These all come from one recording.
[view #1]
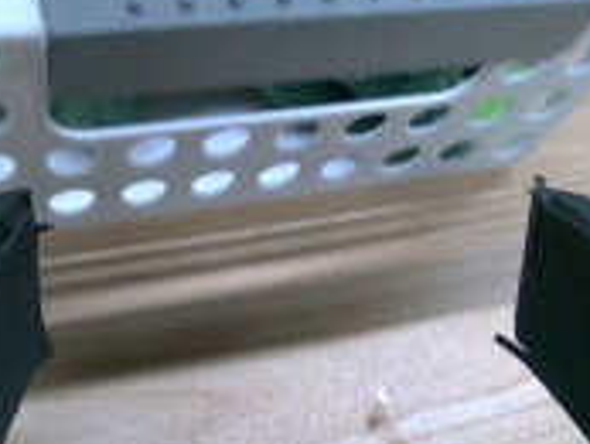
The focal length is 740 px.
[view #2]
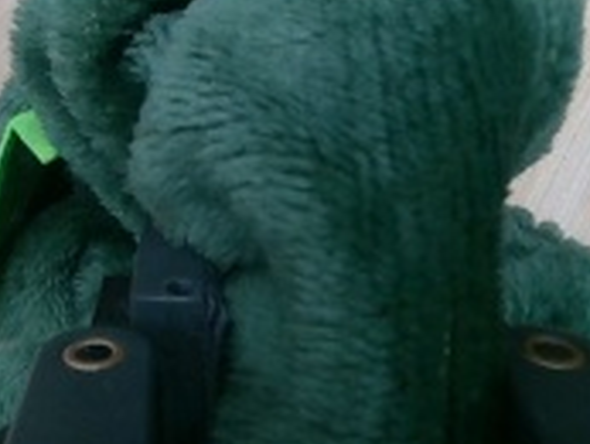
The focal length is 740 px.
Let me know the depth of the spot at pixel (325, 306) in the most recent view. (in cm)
6.7 cm
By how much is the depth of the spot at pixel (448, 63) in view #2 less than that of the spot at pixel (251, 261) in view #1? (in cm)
9.2 cm
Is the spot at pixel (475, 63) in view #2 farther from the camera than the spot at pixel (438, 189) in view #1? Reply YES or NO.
NO
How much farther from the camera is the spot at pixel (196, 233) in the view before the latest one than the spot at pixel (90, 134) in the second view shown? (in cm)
7.7 cm
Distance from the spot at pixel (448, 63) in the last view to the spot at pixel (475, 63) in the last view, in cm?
0.3 cm
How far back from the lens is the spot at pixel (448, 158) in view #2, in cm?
6.9 cm
